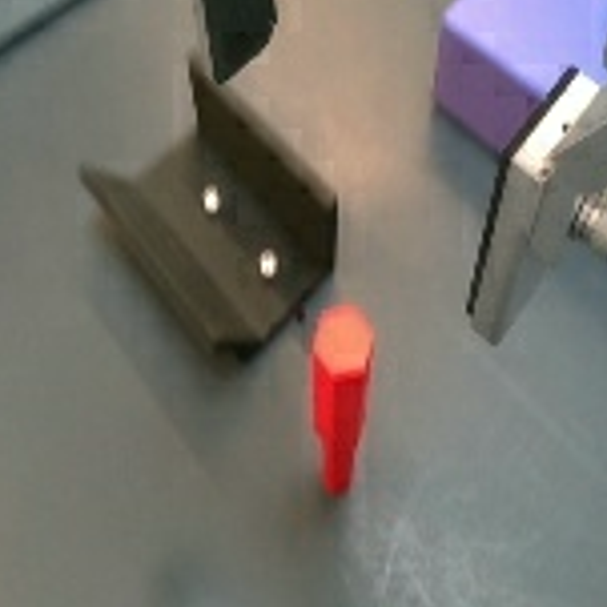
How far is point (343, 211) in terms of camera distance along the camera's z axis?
38.0 centimetres

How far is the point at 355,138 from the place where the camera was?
15.93 inches

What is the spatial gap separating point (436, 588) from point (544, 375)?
4.17 inches

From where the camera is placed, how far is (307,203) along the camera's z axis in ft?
1.100

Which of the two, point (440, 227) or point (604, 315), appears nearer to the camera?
point (604, 315)

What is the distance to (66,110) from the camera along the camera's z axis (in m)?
0.424

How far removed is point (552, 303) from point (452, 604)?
0.465ft

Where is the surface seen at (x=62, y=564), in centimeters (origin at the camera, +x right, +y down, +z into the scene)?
(-11.3, 9.2, 29.9)

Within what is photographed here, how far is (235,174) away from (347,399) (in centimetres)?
18.4

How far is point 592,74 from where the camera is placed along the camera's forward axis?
0.346 meters

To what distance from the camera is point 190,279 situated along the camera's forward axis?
0.335 m

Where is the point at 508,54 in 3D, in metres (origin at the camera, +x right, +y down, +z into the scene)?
(0.118, -0.108, 0.355)

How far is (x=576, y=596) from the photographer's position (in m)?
0.284

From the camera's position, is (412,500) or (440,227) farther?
(440,227)

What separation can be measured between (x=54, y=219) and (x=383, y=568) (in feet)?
0.814

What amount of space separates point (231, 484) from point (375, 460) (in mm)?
73

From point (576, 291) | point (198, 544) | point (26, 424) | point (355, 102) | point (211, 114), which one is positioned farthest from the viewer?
point (355, 102)

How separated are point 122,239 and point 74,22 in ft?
0.535

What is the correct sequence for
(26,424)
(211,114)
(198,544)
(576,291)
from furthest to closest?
(211,114) → (576,291) → (26,424) → (198,544)

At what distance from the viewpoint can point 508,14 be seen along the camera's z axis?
14.56 inches

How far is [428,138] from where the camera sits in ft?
1.321

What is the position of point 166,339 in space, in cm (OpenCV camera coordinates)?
(-7.5, 1.5, 34.7)
